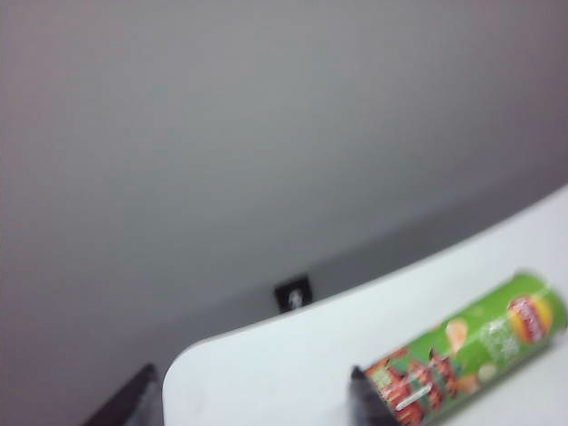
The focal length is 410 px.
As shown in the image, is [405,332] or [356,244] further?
[356,244]

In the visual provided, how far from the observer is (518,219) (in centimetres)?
55.8

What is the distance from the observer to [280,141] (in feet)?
2.55

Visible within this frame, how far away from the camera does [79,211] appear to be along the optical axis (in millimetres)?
744

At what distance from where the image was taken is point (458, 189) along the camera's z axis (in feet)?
3.15

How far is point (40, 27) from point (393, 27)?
0.56 meters

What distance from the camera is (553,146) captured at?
0.97 meters

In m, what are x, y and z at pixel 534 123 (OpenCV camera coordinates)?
(0.563, -0.201, 0.917)

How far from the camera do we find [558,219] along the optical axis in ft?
1.77

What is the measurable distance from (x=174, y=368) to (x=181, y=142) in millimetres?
391

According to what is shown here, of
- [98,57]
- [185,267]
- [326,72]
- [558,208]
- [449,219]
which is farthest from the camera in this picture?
[449,219]

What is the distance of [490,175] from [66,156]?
89.2cm

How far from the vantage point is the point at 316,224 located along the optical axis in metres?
0.90

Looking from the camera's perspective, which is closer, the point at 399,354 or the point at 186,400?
the point at 399,354

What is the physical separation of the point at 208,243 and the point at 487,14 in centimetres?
68.6

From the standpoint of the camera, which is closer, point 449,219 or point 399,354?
point 399,354

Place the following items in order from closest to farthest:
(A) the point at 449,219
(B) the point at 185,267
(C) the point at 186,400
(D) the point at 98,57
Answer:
1. (C) the point at 186,400
2. (D) the point at 98,57
3. (B) the point at 185,267
4. (A) the point at 449,219

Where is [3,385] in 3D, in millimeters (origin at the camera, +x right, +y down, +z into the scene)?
(-603, 372, 888)

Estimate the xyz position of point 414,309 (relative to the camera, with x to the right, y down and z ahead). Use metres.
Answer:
(0.155, 0.115, 0.486)

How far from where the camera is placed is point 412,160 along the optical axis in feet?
2.90

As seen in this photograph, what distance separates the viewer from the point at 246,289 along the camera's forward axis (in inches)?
37.08

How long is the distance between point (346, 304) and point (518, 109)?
65.8 centimetres

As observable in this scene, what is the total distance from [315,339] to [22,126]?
0.56m
